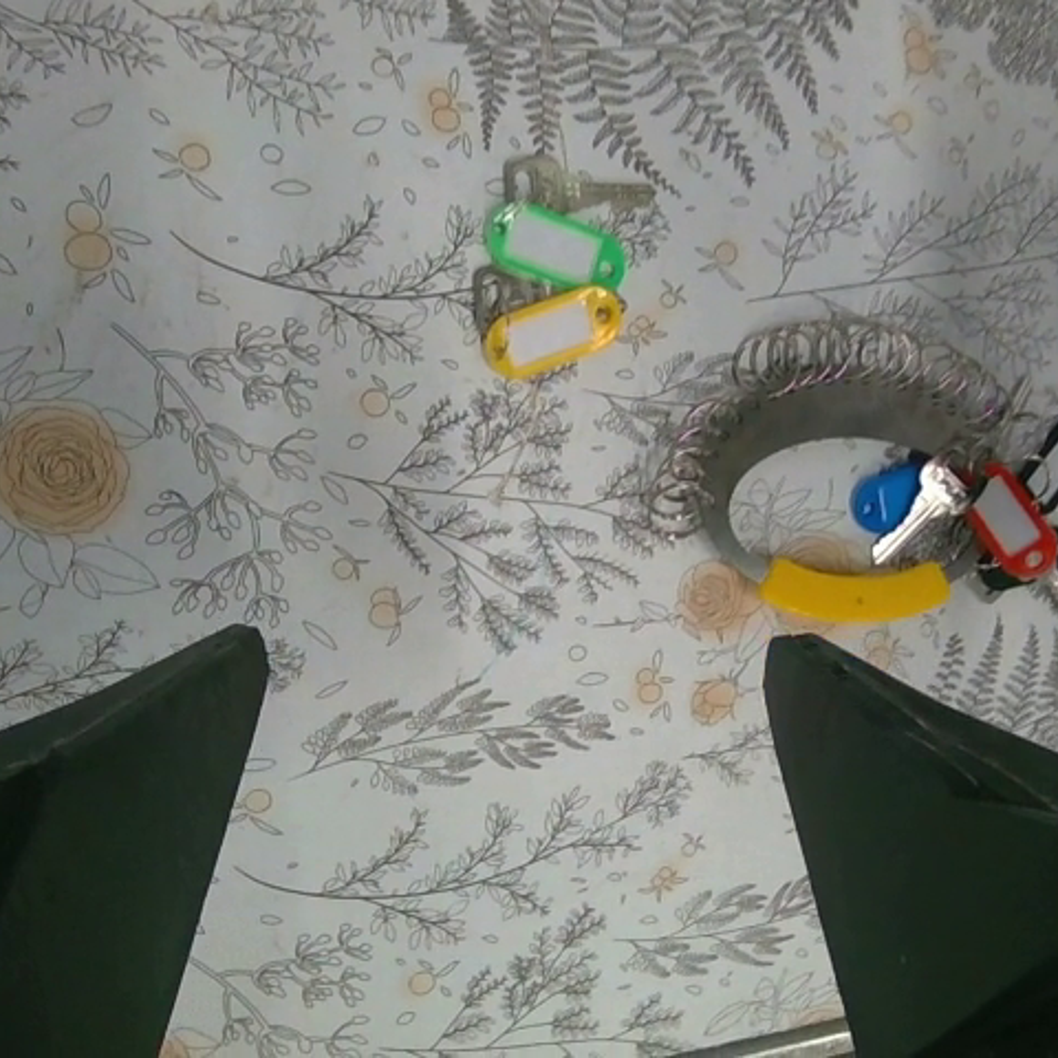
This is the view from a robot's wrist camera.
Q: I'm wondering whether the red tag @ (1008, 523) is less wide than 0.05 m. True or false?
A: True
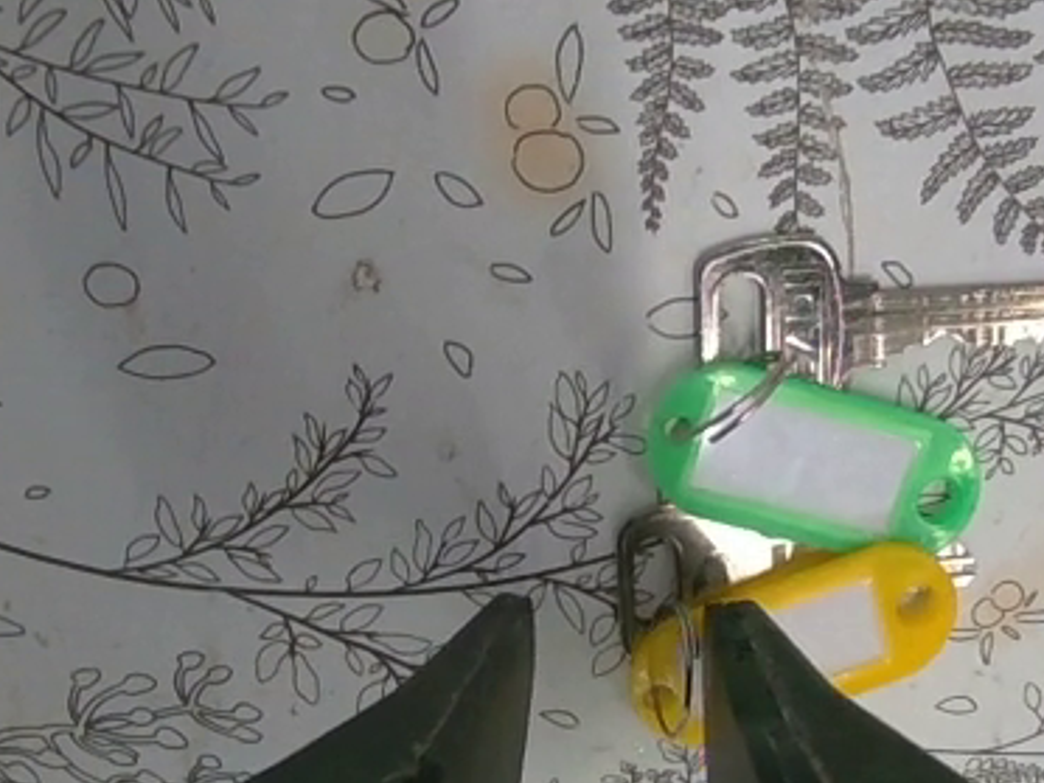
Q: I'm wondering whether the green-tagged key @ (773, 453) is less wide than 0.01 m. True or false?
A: False
